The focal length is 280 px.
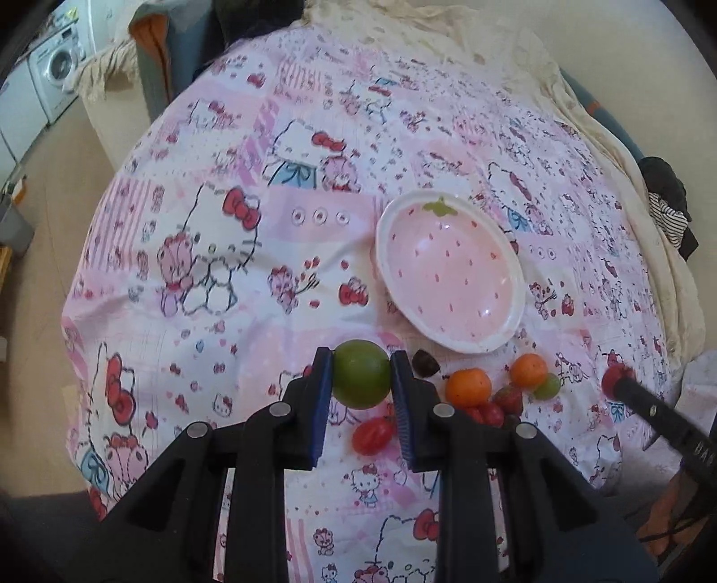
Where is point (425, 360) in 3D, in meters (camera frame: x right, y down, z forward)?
(0.058, 0.065, 0.235)

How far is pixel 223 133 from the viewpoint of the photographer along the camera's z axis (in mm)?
255

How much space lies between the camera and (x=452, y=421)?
0.070 m

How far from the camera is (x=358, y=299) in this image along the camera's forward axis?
9.87 inches

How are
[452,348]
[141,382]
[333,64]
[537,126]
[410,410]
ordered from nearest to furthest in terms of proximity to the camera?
[410,410]
[141,382]
[452,348]
[333,64]
[537,126]

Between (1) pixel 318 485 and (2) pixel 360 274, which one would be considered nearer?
(1) pixel 318 485

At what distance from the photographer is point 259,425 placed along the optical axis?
0.068m

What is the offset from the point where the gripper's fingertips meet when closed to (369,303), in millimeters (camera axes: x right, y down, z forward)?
(8, -21, 120)

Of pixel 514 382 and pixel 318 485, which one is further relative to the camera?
pixel 514 382

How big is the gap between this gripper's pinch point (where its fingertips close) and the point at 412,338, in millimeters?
138

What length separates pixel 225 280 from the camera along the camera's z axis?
0.227 meters

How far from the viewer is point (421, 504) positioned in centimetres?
17.3

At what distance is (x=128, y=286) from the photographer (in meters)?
0.186

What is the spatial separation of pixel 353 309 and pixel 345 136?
23.8cm

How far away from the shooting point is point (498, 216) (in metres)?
0.330

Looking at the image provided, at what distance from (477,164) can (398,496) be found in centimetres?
45.6

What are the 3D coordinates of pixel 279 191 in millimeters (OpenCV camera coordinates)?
(-82, -98, 261)

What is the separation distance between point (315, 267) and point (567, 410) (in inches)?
13.83

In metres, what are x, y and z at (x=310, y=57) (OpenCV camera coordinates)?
(-0.099, -0.453, 0.395)

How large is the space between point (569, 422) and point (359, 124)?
1.634 ft

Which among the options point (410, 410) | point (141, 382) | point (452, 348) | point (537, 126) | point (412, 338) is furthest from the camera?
point (537, 126)

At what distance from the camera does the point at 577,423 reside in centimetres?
24.4

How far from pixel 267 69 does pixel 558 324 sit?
57.2 centimetres

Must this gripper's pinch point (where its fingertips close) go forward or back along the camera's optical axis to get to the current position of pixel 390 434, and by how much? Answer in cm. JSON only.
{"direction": "forward", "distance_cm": 6.8}

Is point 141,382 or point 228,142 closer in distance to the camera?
point 141,382

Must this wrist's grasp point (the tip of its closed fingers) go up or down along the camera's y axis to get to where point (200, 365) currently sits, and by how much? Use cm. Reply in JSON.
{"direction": "down", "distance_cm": 2.3}

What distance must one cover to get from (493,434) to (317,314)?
0.617 feet
